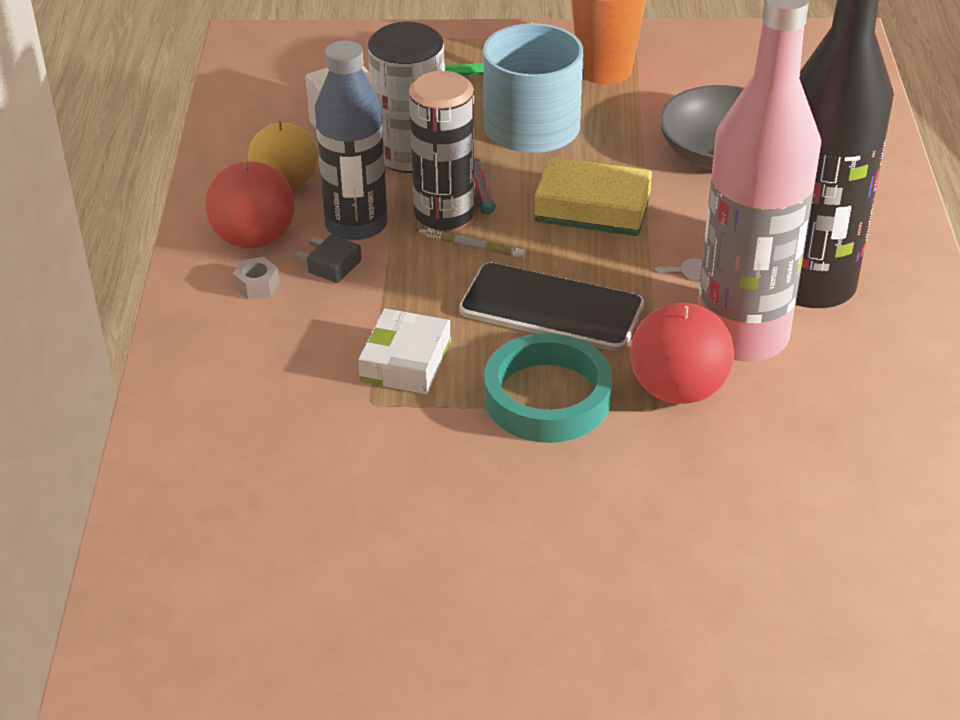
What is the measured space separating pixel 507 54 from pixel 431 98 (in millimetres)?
220

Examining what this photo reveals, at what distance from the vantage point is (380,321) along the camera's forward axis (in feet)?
4.242

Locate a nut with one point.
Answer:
(256, 278)

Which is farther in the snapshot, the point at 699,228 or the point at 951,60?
the point at 951,60

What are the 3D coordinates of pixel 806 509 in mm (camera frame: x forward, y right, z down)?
(1175, 235, 107)

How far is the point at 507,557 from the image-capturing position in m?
1.143

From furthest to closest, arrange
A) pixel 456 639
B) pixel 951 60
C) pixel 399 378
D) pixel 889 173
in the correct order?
pixel 951 60 > pixel 889 173 > pixel 399 378 > pixel 456 639

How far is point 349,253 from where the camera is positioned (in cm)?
136.9

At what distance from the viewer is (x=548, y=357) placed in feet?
4.217

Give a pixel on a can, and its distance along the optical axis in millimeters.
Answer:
[442, 150], 1357 millimeters

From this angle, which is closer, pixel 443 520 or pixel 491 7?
pixel 443 520

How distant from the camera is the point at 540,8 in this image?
10.234 feet

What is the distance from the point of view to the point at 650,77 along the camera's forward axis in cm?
160.0

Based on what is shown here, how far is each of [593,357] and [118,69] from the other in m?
1.936

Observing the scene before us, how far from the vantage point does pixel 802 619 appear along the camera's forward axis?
110.1 centimetres

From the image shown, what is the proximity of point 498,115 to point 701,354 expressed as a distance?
1.277 feet

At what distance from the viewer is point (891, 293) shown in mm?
1354

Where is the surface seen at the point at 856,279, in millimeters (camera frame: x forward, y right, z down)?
(1341, 309, -66)

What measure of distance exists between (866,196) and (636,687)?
0.448 meters
